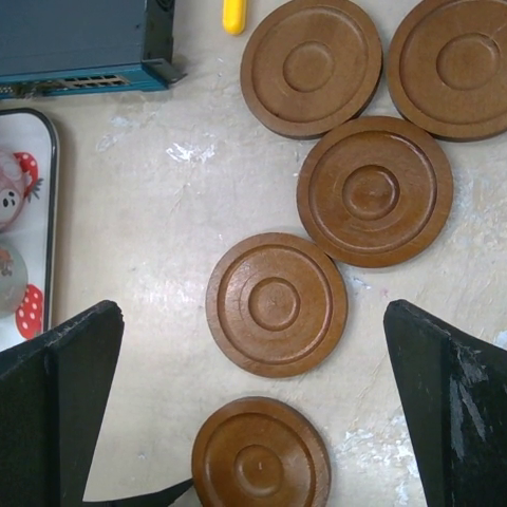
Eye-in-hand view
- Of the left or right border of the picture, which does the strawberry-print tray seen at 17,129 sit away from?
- Right
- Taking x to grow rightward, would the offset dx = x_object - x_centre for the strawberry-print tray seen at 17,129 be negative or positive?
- Negative
